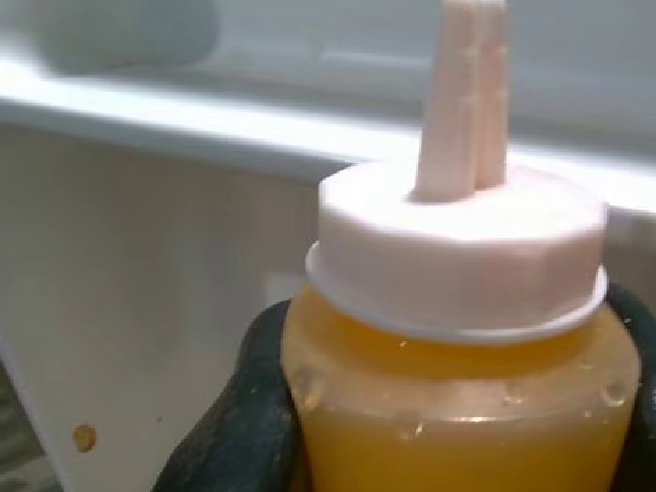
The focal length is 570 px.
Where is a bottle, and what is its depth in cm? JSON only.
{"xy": [460, 367], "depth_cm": 5.7}
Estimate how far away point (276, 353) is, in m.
0.068
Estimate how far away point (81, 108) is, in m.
0.159
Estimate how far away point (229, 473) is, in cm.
5.5
